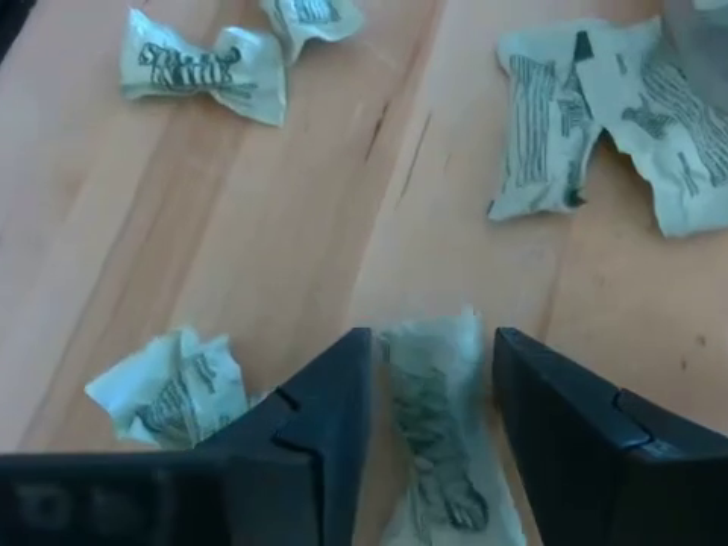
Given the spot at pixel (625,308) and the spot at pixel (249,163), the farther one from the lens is the spot at pixel (249,163).
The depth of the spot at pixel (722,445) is 6 centimeters.
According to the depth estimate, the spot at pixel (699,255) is 11 centimeters from the camera.
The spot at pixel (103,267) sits 14 centimeters from the camera.
